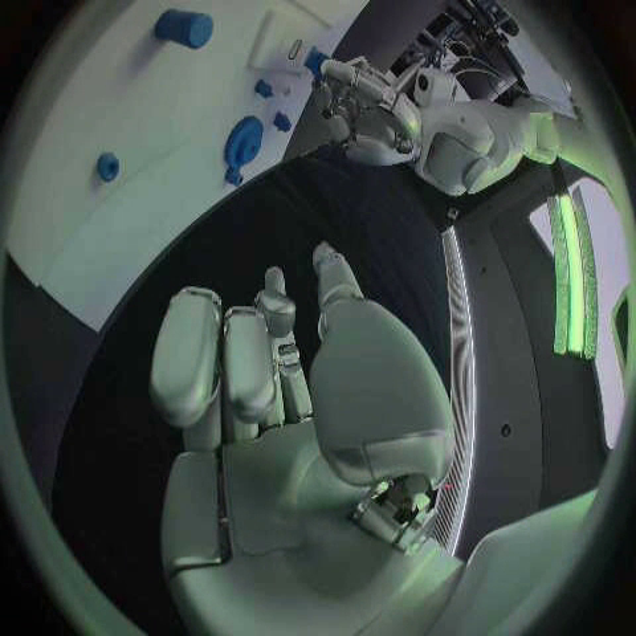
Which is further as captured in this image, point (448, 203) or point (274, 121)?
point (448, 203)

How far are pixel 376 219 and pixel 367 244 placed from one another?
293 mm

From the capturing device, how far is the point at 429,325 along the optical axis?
123.0 centimetres

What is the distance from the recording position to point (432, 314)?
129.9cm

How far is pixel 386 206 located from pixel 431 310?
80.1 centimetres

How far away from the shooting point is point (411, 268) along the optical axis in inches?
49.91

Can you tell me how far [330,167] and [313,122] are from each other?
2.926 ft

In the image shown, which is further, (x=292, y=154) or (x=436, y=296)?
(x=436, y=296)

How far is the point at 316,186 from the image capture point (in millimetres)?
916

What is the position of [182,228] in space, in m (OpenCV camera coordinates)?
(-0.175, -0.095, 0.188)

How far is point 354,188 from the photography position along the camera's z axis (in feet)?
3.69

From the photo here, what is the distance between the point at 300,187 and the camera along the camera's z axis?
84.8 centimetres

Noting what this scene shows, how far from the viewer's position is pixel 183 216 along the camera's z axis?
0.578 feet

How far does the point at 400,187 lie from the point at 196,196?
2.19 meters

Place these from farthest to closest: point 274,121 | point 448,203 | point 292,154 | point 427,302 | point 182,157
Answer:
1. point 448,203
2. point 427,302
3. point 292,154
4. point 274,121
5. point 182,157

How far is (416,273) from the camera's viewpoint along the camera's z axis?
1.30 meters

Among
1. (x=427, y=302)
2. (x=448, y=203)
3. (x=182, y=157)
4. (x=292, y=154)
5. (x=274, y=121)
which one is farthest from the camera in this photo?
(x=448, y=203)

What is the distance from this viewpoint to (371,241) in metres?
1.05

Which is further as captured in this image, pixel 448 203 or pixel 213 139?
pixel 448 203

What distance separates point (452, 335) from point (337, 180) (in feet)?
4.93

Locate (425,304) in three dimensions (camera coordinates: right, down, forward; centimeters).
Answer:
(90.4, -8.5, 126.5)

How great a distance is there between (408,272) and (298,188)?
0.93m

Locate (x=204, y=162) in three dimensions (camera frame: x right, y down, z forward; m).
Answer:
(-0.123, -0.140, 0.149)
